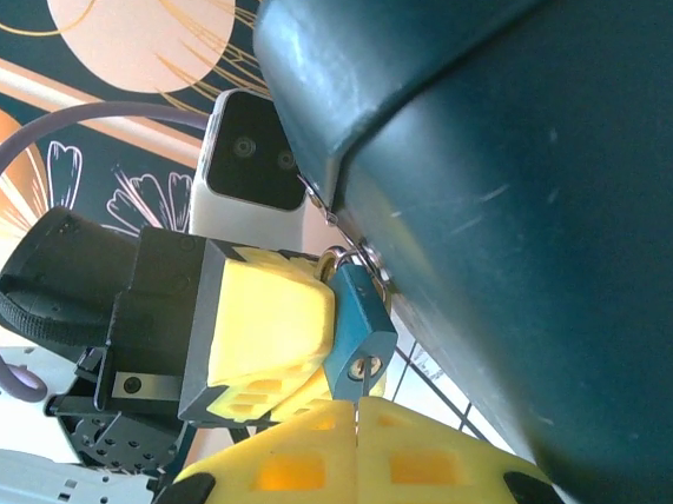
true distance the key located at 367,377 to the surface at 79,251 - 17 cm
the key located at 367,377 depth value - 12 cm
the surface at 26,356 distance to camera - 28 cm
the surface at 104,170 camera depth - 68 cm
